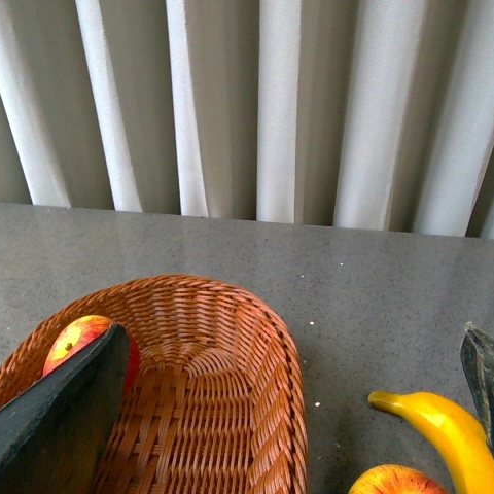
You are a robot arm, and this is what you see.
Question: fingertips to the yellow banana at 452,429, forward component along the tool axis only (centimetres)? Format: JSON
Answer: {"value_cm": 12.8}

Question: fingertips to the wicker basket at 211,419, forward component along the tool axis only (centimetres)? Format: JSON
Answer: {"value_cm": 14.7}

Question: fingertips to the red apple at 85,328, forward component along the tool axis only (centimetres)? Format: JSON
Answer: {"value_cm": 17.8}

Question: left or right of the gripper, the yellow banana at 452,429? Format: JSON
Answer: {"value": "right"}

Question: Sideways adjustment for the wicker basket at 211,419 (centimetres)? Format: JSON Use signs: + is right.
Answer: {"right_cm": -4.3}

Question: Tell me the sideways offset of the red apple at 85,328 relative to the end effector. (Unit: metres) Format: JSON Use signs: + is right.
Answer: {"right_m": -0.144}

